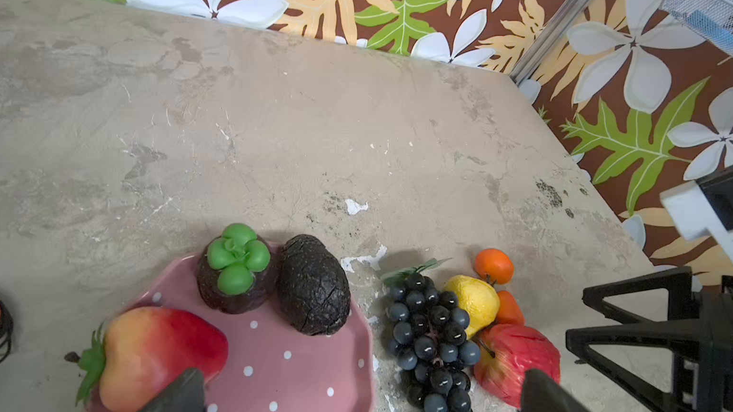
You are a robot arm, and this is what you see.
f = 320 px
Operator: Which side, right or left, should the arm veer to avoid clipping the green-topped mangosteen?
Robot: right
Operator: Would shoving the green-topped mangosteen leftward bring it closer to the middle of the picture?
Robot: no
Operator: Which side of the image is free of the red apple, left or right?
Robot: right
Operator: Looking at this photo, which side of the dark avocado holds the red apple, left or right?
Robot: left
